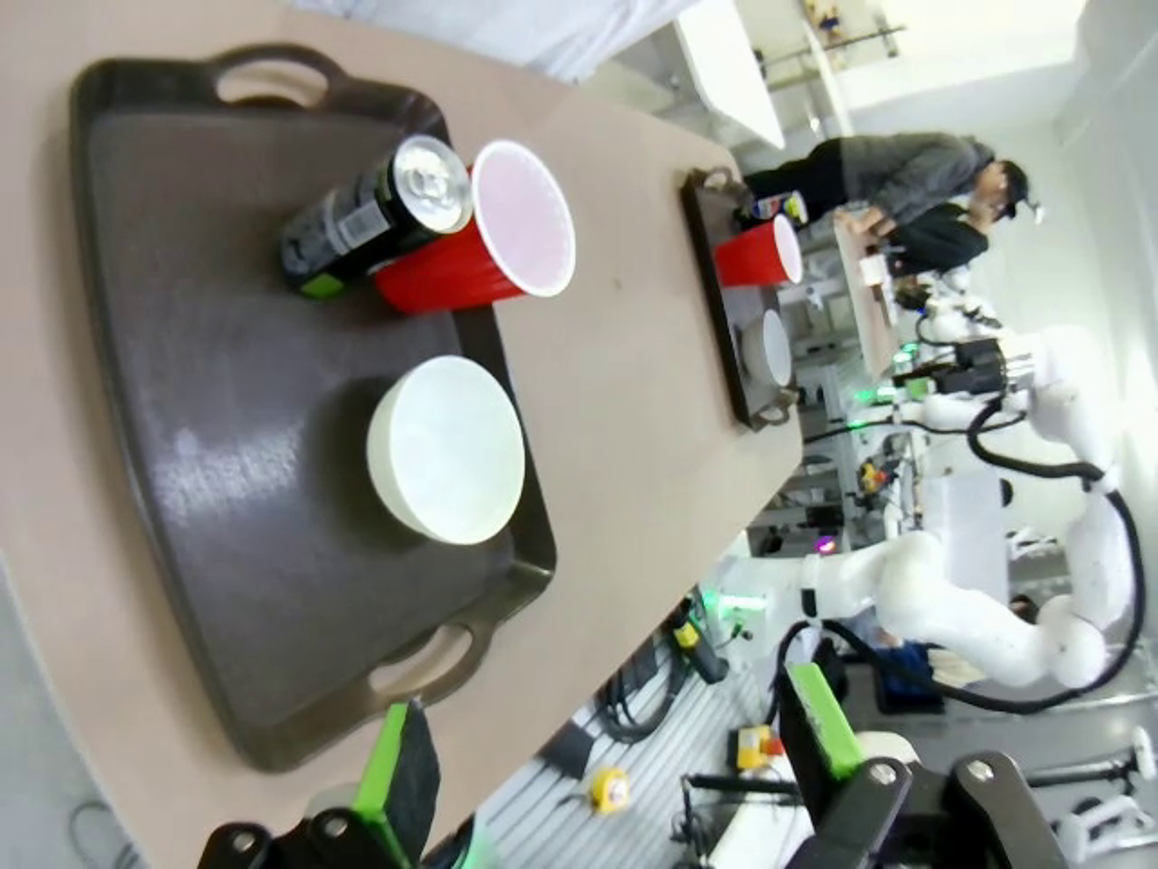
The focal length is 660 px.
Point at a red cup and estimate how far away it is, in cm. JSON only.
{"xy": [512, 252], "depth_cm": 38.0}
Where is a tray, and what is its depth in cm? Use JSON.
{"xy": [246, 384], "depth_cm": 32.5}
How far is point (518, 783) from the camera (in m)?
0.658
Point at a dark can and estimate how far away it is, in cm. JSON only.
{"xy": [404, 203], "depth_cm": 28.8}
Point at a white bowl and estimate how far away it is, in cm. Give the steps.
Location: (444, 442)
Edge pixels: (446, 357), (446, 542)
Apparent size = 542 − 357 = 185 px
Actual size ≈ 10.7 cm
Distance from the camera = focal length × actual size / apparent size = 660 × 10.7 / 185 = 38.2 cm
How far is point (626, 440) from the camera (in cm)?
66.2
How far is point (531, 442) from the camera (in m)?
0.534
